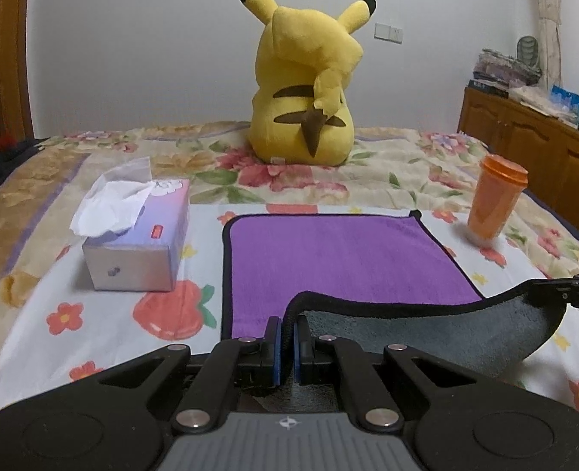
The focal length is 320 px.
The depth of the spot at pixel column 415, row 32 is 55.9 in.
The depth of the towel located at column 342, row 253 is 14.7 in.
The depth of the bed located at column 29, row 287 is 11.1 in.
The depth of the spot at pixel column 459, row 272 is 14.3 in.
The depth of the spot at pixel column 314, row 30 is 20.6 in.
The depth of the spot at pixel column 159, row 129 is 32.6 in.
